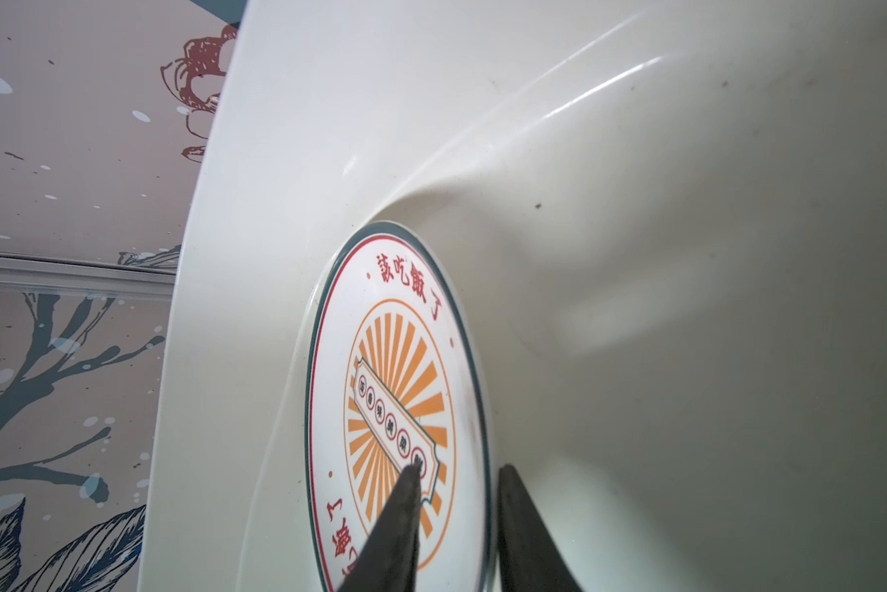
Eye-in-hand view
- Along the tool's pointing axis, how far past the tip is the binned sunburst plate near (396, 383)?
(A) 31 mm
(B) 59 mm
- B
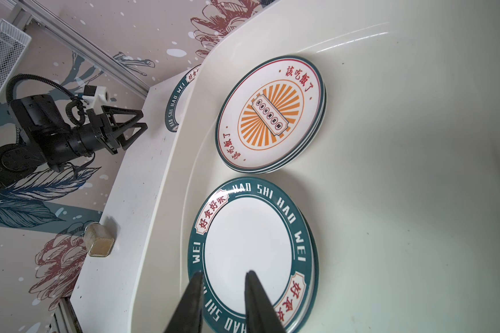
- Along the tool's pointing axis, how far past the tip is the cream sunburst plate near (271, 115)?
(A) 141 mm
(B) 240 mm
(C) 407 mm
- B
